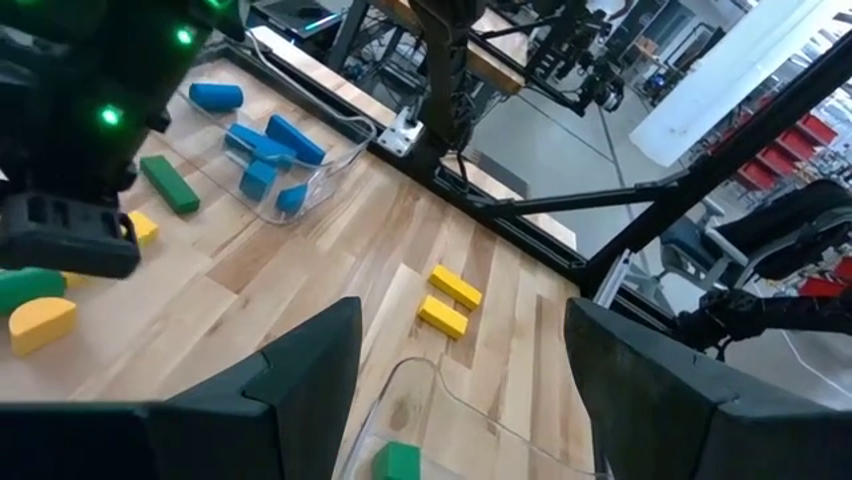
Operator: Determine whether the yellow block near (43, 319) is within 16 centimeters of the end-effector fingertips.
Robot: no
